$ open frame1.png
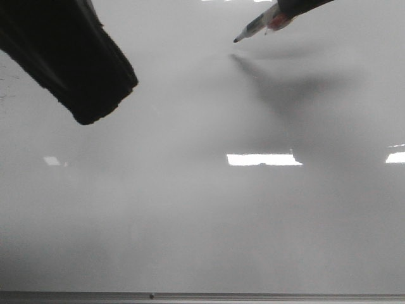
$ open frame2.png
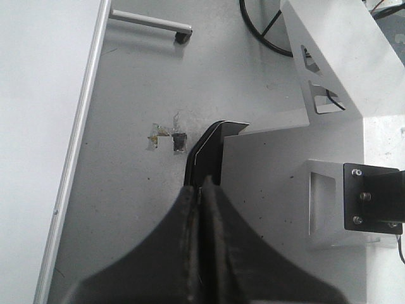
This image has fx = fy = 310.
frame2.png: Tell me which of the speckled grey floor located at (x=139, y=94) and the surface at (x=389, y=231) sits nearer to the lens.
the surface at (x=389, y=231)
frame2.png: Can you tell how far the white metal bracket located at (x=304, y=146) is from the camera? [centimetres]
58.1 cm
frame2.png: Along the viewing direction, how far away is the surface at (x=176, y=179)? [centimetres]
106.4 cm
